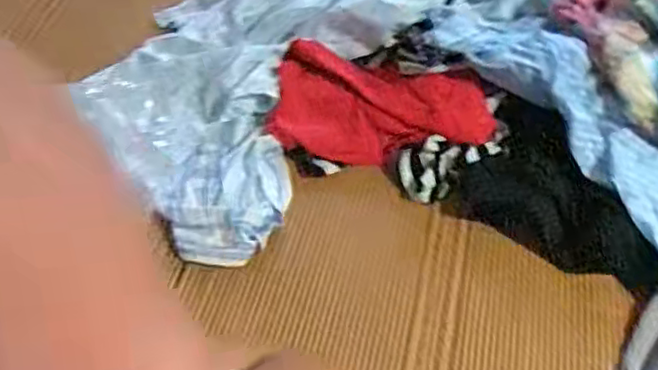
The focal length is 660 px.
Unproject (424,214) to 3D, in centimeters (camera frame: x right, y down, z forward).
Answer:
(11.3, 3.5, 77.9)

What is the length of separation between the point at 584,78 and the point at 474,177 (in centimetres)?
16.9

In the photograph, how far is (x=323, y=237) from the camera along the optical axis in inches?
30.06

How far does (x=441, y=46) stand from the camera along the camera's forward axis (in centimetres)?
76.6

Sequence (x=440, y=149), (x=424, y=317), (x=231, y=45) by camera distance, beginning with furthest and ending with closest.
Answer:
(x=231, y=45), (x=440, y=149), (x=424, y=317)

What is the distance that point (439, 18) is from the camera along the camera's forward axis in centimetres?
81.6

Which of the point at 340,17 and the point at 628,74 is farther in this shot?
the point at 340,17

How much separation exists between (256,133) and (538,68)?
0.350 meters

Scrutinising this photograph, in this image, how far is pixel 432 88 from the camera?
82.0cm

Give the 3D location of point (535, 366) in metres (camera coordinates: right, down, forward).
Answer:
(0.212, 0.186, 0.672)

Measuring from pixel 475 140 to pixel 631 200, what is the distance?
18.9 centimetres

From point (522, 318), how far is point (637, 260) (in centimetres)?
14.1

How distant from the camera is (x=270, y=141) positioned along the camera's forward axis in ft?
2.734

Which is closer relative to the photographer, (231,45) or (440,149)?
(440,149)

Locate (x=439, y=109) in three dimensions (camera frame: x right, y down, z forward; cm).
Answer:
(13.6, -9.3, 80.5)

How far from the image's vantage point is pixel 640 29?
912 mm

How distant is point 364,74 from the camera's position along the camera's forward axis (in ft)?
2.838

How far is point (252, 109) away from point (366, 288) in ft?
0.937

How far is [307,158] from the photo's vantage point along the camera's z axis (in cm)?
82.9

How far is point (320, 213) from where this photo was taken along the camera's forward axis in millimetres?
783

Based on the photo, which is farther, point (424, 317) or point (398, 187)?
point (398, 187)

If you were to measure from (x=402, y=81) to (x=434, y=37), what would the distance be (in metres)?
0.085

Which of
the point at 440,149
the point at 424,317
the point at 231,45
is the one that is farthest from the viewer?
the point at 231,45
